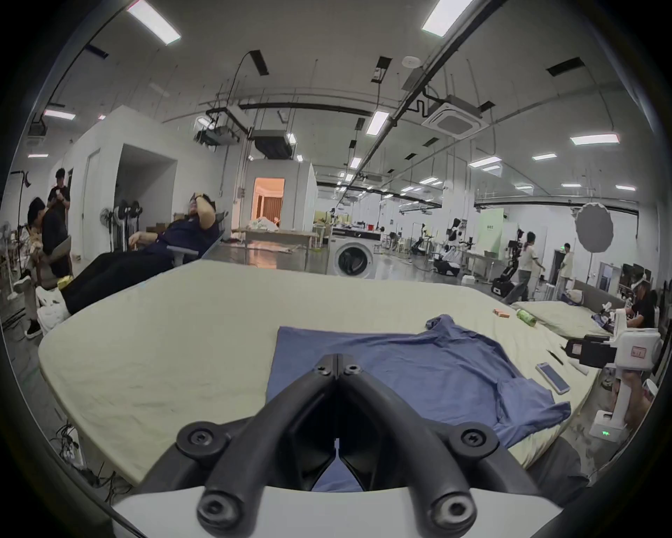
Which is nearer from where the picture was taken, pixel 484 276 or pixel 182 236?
pixel 182 236

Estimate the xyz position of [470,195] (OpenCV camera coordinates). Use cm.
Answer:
(519.1, -287.0, 624.9)

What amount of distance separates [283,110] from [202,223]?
24.924 ft

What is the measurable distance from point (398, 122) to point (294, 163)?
14.200 ft

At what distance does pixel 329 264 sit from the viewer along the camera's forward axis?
2333 mm

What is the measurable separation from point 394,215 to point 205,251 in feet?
27.25

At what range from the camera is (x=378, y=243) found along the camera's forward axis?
90.95 inches

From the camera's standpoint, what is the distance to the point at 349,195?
8254 mm

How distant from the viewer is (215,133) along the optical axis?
4.31 m

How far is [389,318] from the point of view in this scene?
2.277ft

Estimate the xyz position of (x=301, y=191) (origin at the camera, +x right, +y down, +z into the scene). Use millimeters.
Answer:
(-1245, -2798, 6705)

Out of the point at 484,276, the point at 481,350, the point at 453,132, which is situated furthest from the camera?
the point at 484,276

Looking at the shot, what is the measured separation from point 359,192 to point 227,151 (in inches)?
220.75

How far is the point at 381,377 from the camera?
39.2 cm

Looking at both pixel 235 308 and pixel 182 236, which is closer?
pixel 235 308

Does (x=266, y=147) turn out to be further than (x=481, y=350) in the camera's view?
Yes

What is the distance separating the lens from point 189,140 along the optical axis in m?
3.79

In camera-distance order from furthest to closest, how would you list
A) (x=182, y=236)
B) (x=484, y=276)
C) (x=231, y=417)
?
1. (x=484, y=276)
2. (x=182, y=236)
3. (x=231, y=417)

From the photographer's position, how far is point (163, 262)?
0.92 metres

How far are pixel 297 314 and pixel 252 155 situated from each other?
780.1cm

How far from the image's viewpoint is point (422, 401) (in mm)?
322

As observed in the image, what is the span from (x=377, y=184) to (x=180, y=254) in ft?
29.05

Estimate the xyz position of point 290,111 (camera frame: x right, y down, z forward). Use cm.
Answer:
(-178.1, -609.3, 593.0)
